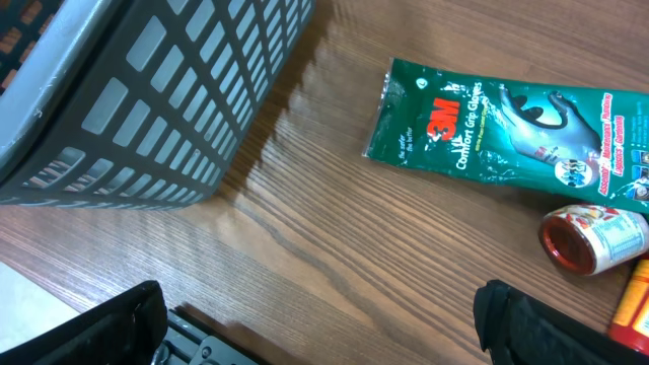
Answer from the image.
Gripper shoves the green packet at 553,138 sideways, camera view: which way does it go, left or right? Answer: right
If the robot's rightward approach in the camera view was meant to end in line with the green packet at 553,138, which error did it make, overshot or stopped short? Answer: stopped short
